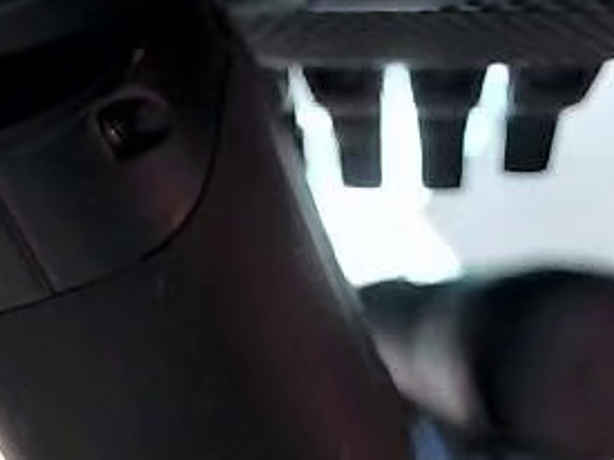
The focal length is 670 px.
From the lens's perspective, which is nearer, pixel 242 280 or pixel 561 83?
pixel 242 280

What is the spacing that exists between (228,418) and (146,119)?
0.103 feet

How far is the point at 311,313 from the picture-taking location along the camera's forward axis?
7.2cm

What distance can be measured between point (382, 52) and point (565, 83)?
42mm

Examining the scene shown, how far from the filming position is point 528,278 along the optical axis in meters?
0.172

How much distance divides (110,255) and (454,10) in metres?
0.046

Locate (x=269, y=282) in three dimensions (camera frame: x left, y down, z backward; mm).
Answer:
(4, 5, -69)

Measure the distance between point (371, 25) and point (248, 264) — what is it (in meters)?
0.036

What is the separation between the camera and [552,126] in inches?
5.08

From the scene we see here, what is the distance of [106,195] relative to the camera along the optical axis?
62mm

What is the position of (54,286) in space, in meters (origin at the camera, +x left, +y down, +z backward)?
(0.023, 0.005, -0.065)

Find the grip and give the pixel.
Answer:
(572, 356)

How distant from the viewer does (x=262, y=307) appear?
6.9 cm

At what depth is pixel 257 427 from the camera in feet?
0.234

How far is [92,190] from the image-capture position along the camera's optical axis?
62 millimetres

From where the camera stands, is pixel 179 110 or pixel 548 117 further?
pixel 548 117

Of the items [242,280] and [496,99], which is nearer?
[242,280]

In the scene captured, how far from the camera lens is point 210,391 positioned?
0.069 metres
